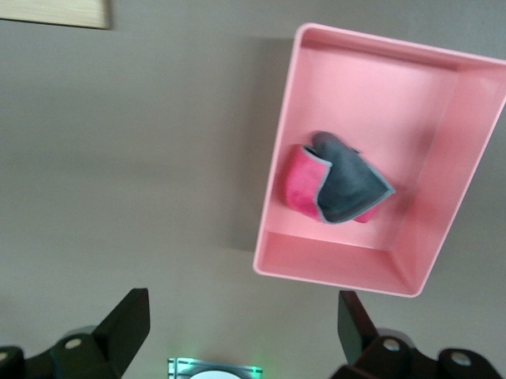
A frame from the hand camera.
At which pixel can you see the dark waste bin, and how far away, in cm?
No dark waste bin in view, so I can't say.
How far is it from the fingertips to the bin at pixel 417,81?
~40.6 centimeters
